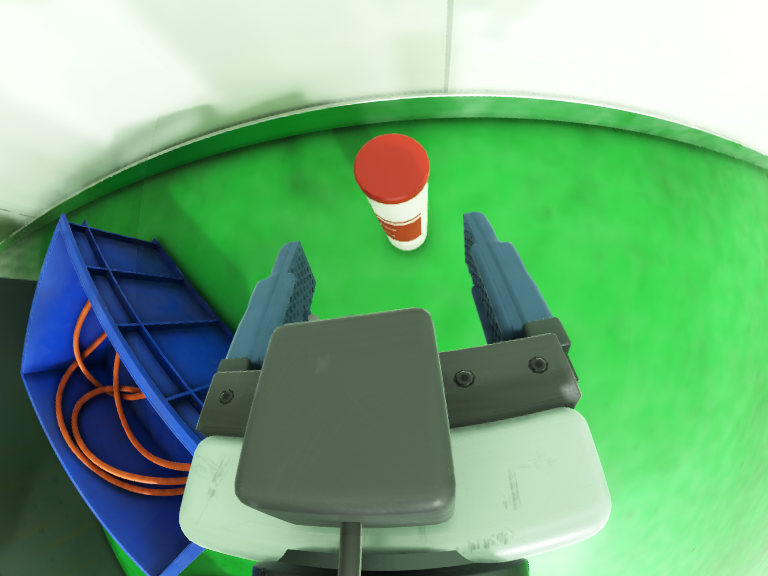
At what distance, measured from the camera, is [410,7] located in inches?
8.82

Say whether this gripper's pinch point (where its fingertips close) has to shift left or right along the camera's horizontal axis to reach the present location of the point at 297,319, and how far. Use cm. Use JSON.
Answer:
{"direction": "left", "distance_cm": 3.8}

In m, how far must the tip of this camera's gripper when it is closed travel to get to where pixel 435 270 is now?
0.271

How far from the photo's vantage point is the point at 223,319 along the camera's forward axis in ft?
1.497

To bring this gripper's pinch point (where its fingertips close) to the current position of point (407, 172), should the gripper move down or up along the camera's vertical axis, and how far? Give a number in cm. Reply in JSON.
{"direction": "up", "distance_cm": 6.3}

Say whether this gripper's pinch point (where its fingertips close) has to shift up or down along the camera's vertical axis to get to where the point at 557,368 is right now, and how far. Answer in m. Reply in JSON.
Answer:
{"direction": "down", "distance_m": 0.038}

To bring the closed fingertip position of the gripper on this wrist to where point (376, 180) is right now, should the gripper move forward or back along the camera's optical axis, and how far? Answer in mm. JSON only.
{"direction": "forward", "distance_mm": 60}

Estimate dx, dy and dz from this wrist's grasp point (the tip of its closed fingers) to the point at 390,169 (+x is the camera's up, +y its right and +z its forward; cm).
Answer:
(6.6, 0.4, 6.0)

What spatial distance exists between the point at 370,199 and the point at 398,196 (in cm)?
3.0

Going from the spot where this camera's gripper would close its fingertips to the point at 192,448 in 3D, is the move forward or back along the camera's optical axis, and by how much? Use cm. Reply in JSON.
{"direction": "forward", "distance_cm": 6.1}

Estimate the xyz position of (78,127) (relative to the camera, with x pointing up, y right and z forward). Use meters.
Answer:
(0.252, -0.479, 0.281)

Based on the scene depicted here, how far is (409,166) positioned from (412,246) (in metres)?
0.191

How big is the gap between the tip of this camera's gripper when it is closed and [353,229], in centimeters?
29.0

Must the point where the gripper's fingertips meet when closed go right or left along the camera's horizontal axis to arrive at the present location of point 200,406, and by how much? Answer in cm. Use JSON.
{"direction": "left", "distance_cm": 18.5}

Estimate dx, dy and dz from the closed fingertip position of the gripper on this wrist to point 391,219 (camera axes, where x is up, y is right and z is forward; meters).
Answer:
(0.041, 0.006, 0.115)

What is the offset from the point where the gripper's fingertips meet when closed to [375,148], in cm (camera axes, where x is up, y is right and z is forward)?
(8.4, -0.7, 6.2)

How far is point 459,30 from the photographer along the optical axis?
0.833 feet

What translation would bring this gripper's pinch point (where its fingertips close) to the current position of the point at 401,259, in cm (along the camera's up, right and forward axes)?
(1.9, 2.3, 26.9)

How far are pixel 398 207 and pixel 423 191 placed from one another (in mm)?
23

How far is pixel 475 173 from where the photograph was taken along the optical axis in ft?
1.375
